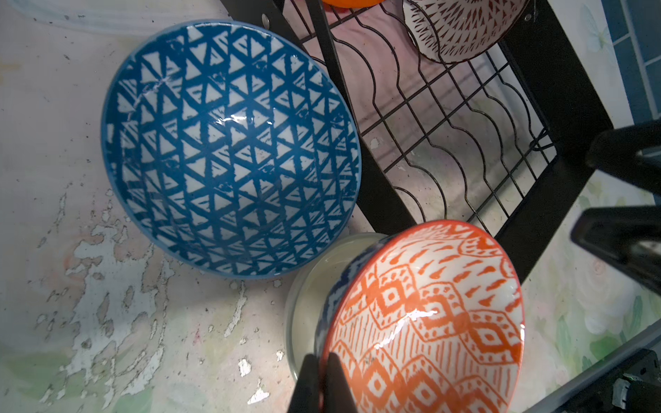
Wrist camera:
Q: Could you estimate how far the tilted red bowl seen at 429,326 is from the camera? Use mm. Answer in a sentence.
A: The tilted red bowl seen at 429,326 appears at a camera distance of 138 mm.
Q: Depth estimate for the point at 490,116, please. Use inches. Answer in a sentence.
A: Relative to the camera, the point at 490,116 sits at a depth of 12.0 in.
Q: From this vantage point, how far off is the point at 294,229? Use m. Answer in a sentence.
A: In camera coordinates, the point at 294,229 has a depth of 0.146 m.
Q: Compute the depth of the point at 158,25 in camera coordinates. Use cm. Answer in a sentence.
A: In this image, the depth of the point at 158,25 is roughly 19.8 cm.
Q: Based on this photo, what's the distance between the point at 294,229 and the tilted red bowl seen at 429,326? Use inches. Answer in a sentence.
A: Measured in 3D, the distance from the point at 294,229 to the tilted red bowl seen at 429,326 is 3.8 in.
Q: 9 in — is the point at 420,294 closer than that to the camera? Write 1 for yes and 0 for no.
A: 1
